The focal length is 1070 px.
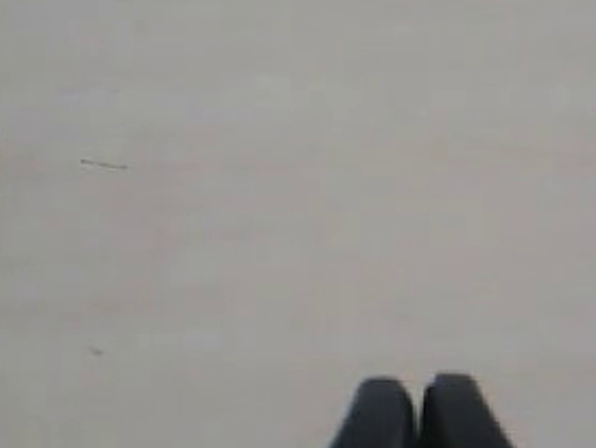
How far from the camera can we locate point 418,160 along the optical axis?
45.6 centimetres

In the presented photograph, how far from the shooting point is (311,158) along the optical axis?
46.5 centimetres

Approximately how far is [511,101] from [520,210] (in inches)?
3.33

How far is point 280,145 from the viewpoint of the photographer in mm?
475

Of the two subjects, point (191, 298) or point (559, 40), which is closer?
point (191, 298)

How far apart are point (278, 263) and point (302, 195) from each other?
0.044 meters

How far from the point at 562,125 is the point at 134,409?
0.226 meters

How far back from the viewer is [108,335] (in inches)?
15.30

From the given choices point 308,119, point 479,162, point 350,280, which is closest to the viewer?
point 350,280

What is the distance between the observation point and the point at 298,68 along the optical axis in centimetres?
52.9

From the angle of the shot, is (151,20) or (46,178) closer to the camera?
(46,178)

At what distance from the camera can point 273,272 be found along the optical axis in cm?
40.7

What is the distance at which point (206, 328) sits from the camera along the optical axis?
1.265ft

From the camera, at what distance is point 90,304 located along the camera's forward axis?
40.2cm

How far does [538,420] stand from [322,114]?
8.06 inches

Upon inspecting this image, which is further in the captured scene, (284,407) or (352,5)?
(352,5)

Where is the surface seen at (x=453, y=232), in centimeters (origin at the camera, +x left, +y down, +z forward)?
(-6.0, 0.4, 41.5)

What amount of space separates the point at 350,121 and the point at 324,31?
9.0 cm

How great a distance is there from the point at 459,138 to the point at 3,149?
200 mm

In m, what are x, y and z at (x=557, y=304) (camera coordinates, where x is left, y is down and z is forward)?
(-0.092, 0.029, 0.376)

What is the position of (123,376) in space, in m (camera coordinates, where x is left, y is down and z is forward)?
(0.057, 0.050, 0.371)

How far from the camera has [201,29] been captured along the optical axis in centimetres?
57.2

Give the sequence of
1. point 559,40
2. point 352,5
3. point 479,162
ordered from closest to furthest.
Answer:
point 479,162
point 559,40
point 352,5
